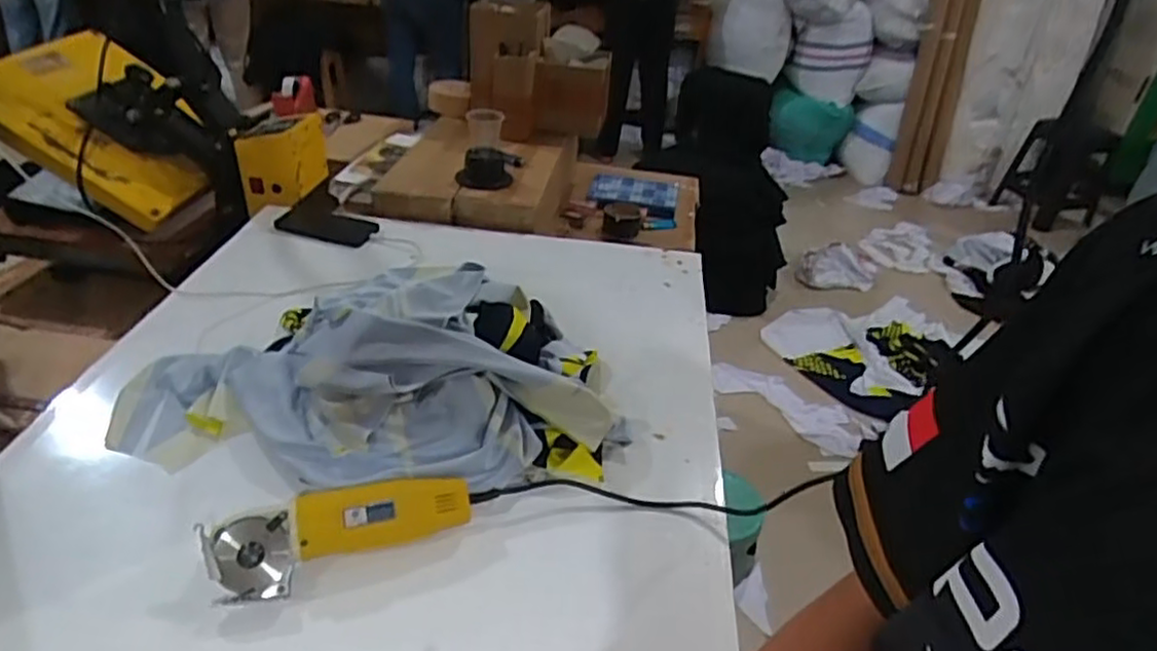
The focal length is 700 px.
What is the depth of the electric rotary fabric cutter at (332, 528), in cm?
68.8
